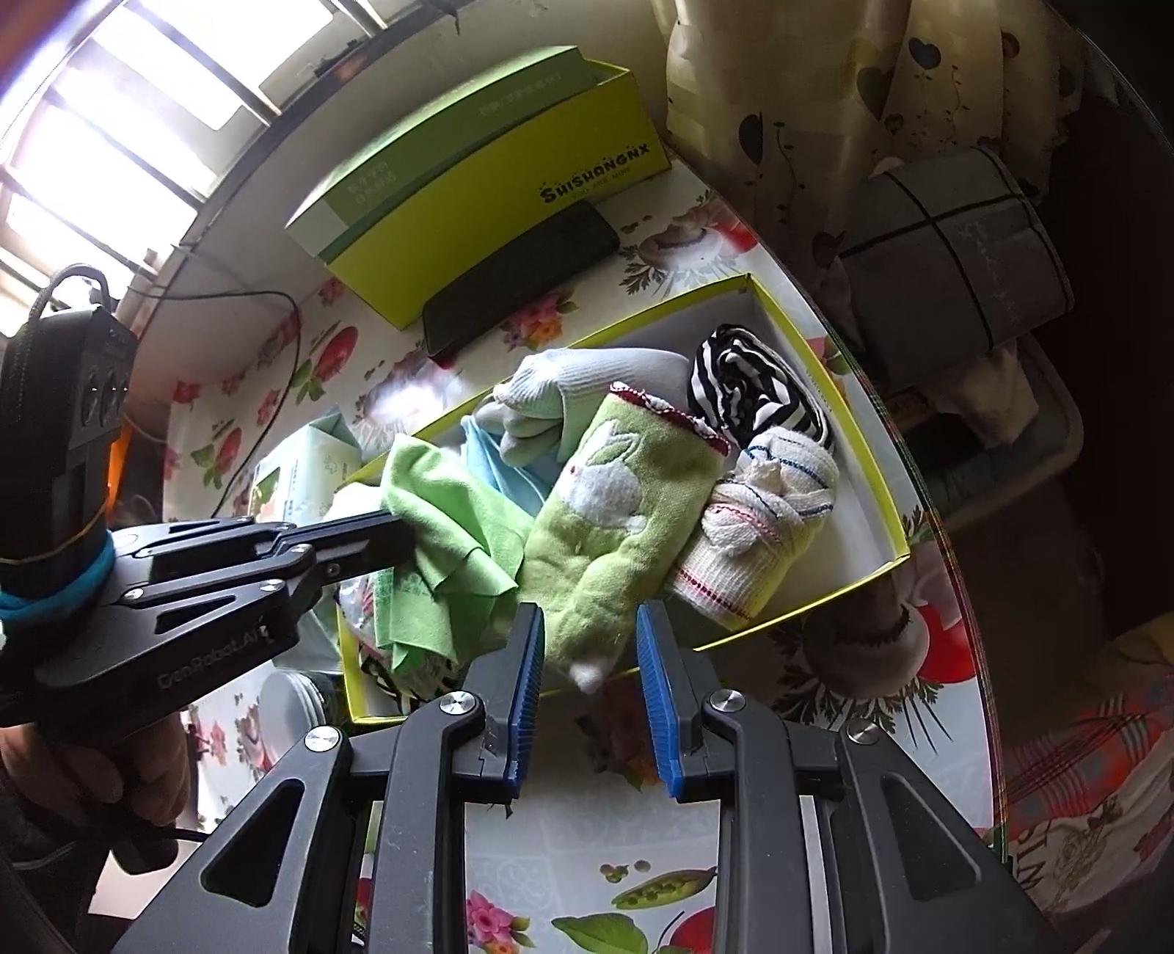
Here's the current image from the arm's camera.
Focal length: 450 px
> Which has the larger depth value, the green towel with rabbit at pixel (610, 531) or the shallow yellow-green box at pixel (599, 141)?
The shallow yellow-green box is the farther one.
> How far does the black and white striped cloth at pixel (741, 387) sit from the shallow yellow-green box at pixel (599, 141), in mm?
239 mm
